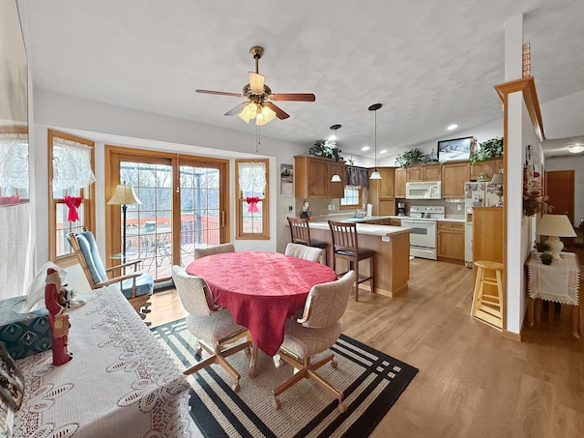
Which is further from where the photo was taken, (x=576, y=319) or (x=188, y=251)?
(x=188, y=251)

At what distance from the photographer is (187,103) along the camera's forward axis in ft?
9.62

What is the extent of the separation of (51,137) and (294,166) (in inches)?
133

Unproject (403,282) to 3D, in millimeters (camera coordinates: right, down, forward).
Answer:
(1608, 915, 3744)

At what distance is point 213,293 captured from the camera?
180 centimetres

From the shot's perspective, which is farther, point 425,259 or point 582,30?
point 425,259

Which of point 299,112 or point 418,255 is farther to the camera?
point 418,255

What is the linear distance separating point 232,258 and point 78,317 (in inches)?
55.3

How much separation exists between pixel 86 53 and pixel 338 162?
4.24 meters

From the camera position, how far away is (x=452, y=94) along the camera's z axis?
3.66 metres

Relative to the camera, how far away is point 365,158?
672cm

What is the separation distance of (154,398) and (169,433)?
0.37 ft

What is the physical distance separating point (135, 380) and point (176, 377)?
112mm

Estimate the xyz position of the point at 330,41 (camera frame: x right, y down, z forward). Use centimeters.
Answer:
(33, -155, 220)

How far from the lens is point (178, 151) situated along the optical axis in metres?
3.71

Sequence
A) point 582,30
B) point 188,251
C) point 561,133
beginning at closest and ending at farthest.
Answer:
point 582,30 → point 188,251 → point 561,133

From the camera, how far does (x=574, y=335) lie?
8.19ft

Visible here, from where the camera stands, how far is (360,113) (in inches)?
154

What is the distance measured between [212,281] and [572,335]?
11.1ft

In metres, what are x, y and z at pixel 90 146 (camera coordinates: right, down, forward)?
(-2.37, -0.85, 2.95)

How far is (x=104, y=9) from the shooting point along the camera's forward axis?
1628 millimetres

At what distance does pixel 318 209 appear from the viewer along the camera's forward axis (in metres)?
5.45

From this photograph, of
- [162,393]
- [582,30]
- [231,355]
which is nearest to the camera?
[162,393]
